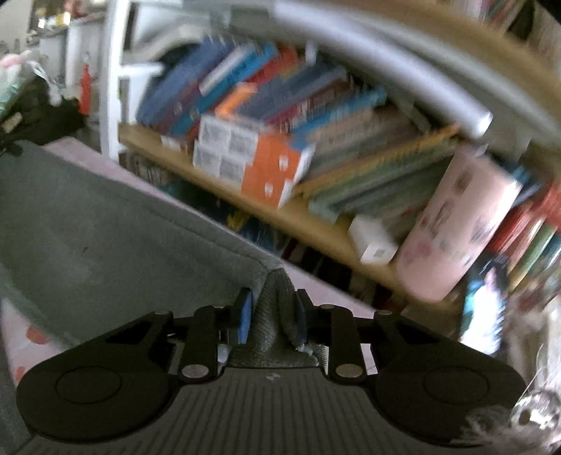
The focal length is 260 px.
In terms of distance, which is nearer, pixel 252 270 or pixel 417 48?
pixel 252 270

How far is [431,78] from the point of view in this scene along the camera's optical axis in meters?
0.146

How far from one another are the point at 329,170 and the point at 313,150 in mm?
33

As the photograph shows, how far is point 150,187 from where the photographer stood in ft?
1.215

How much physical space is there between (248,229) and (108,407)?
39.7cm

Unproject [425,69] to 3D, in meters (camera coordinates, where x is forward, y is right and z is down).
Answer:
(0.145, 0.117, -0.125)

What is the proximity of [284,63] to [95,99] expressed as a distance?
1.508ft

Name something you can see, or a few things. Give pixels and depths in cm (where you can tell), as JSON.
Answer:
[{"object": "wooden bookshelf", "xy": [280, 210], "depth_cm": 32.7}, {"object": "orange box", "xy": [267, 168], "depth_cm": 30.5}, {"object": "pink container", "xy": [455, 226], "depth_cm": 20.5}, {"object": "garment", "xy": [105, 210]}]

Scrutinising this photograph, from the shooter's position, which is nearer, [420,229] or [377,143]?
[420,229]

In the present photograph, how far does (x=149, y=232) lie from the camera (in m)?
0.188

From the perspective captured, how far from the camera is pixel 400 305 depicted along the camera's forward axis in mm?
368

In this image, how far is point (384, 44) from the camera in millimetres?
149

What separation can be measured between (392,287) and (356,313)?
0.176 feet

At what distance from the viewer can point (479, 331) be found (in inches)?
8.45

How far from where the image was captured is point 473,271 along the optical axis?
0.238m

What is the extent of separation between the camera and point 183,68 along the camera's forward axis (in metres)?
0.356

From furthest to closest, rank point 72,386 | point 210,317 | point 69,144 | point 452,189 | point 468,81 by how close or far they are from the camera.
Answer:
point 69,144
point 468,81
point 452,189
point 210,317
point 72,386

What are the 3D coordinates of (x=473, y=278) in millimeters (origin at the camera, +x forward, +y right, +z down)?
(236, 235, 54)
